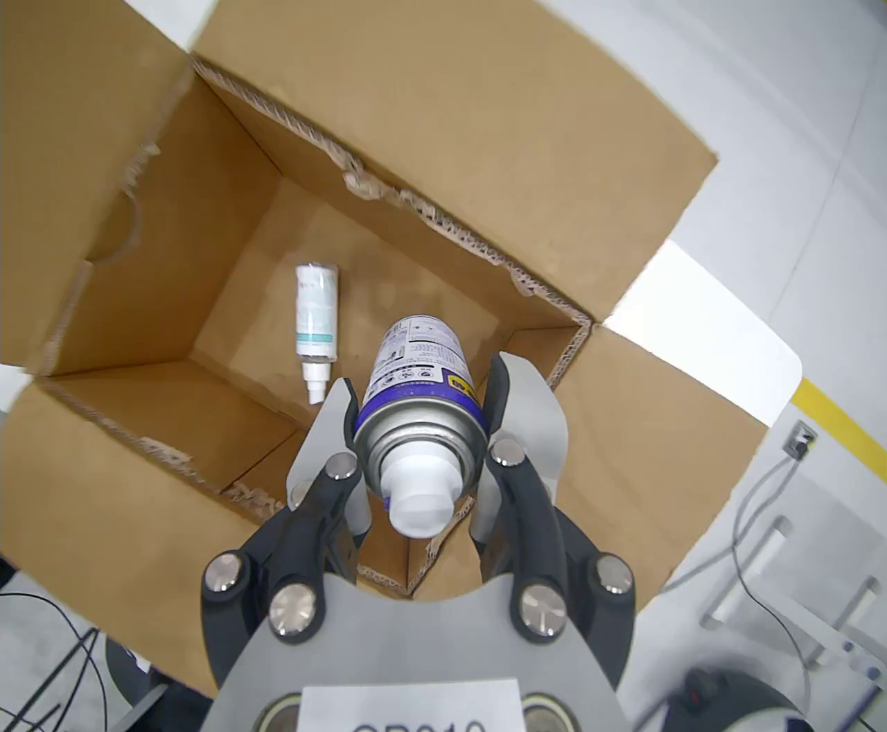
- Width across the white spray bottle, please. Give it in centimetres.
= 3.8
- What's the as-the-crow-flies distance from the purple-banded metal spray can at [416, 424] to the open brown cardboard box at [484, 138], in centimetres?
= 18.2
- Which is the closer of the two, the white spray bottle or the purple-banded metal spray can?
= purple-banded metal spray can
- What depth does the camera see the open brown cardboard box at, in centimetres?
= 19.1
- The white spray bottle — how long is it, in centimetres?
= 13.8
